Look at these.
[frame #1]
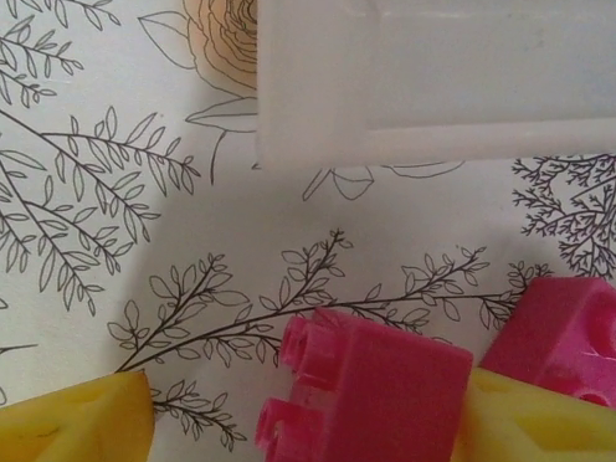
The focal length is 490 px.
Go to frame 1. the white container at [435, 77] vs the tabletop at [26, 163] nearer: The white container.
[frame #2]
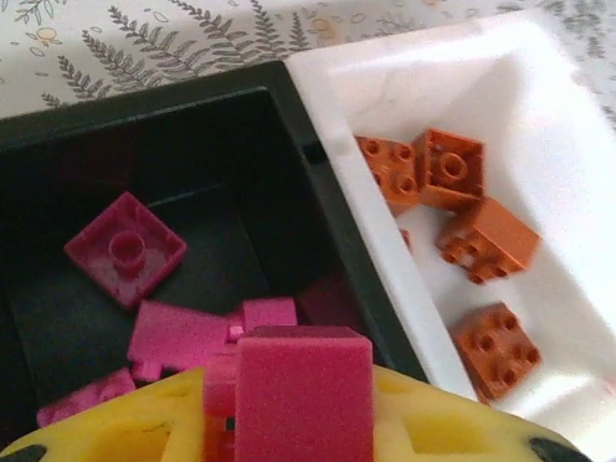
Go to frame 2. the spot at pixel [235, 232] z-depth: 210 millimetres.
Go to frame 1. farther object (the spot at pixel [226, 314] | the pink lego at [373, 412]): The spot at pixel [226, 314].
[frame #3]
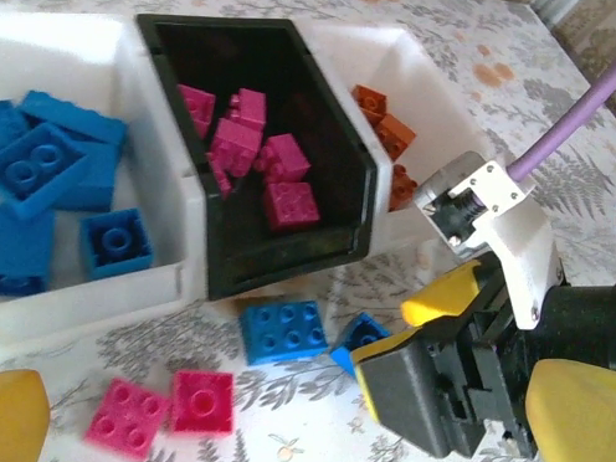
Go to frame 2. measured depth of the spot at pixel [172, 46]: 232 millimetres.
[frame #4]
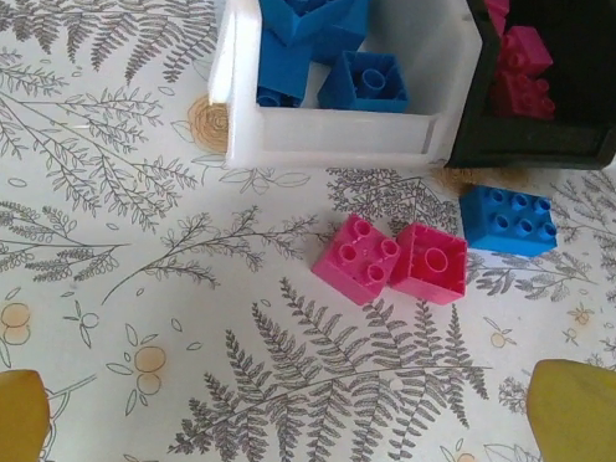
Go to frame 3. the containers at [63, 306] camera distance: 228 millimetres.
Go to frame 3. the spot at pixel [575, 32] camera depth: 775 millimetres.
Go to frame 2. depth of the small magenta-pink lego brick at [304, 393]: 72 millimetres.
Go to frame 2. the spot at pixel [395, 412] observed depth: 73 millimetres.
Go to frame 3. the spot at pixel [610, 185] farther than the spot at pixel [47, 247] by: 335 millimetres.
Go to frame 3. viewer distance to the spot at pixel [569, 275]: 466 millimetres.
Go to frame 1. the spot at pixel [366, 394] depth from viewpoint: 71 millimetres.
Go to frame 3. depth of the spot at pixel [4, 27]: 253 millimetres.
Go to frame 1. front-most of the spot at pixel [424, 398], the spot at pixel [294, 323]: The spot at pixel [424, 398].
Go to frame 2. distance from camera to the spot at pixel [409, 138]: 251 millimetres.
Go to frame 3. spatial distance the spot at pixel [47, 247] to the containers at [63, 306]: 37 millimetres.
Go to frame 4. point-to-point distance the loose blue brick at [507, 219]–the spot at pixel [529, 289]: 48 millimetres.
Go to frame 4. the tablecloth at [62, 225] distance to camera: 212 millimetres.
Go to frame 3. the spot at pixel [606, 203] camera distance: 558 millimetres.
